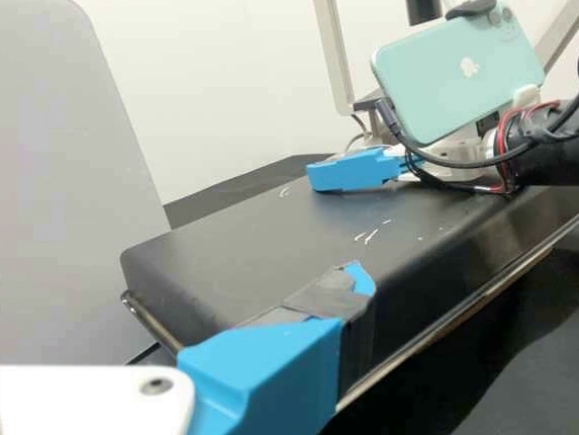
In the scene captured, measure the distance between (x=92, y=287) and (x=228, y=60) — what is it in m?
0.892

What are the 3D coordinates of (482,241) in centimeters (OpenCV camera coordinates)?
(12.7, 1.6, 29.8)

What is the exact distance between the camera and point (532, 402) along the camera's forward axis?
28.9cm

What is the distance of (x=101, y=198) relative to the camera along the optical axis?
1.419ft

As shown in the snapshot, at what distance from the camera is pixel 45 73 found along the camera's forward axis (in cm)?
39.5

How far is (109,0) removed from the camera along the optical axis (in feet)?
3.280

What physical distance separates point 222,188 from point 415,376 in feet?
2.866

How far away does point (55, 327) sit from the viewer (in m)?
0.412

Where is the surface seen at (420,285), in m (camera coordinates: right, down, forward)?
(0.077, 0.040, 0.266)

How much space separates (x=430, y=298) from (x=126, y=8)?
101.2cm

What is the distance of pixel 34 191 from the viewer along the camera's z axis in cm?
39.3

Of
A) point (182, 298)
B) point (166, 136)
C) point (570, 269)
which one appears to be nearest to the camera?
point (182, 298)

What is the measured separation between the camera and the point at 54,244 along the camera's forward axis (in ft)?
1.333

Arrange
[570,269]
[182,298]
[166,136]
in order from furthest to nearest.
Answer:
[166,136], [570,269], [182,298]

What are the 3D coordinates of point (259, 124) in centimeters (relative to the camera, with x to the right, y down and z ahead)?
(-8.5, -25.8, 126.4)

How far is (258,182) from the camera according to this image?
1.109m

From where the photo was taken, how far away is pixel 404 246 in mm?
283

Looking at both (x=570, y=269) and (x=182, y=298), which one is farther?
(x=570, y=269)

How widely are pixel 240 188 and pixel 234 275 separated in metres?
0.803

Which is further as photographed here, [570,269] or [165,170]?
[165,170]

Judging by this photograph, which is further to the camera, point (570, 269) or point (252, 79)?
point (252, 79)

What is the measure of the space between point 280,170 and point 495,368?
2.965 ft

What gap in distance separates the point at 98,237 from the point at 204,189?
75.7 centimetres
